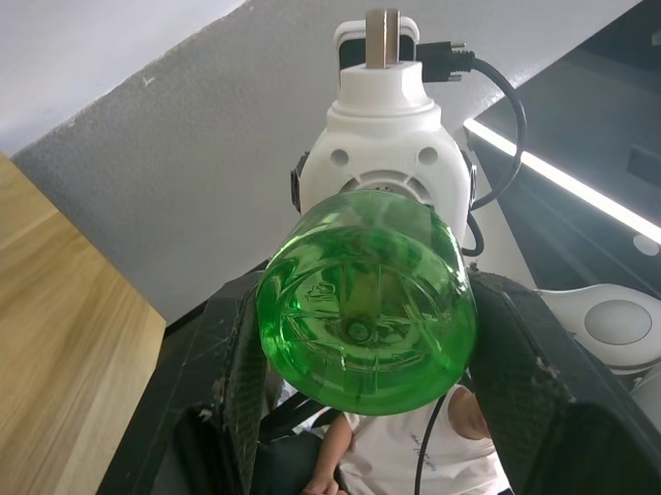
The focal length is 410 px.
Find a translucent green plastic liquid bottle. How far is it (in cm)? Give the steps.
Position in the image: (366, 306)
Edges: (259, 325), (468, 283)
Apparent size = √((468 - 259)² + (325 - 283)²) = 213 px
Actual size ≈ 4.2 cm
Distance from the camera = focal length × actual size / apparent size = 410 × 4.2 / 213 = 8.1 cm
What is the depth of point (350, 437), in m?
1.126
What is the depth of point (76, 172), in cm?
60.5
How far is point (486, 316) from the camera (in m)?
0.080
